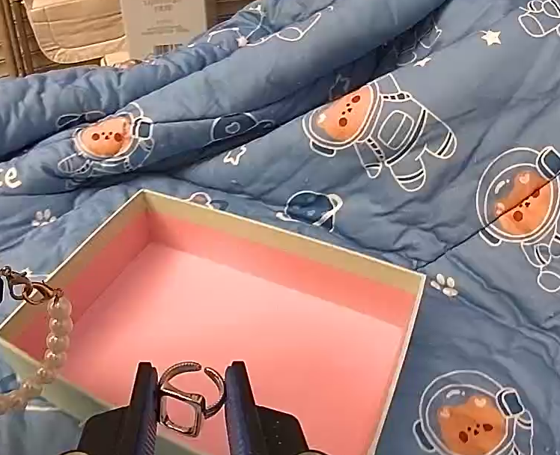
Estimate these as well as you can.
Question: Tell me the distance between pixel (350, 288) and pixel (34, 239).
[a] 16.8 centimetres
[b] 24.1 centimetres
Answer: [b]

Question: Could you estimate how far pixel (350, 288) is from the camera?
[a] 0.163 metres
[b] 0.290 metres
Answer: [b]

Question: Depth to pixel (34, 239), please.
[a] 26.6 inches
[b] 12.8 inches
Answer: [b]

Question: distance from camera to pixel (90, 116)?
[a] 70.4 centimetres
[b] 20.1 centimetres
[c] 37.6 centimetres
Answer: [c]

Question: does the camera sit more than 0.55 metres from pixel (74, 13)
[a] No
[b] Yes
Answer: [b]

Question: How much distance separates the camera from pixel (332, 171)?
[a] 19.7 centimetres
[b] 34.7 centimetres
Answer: [b]

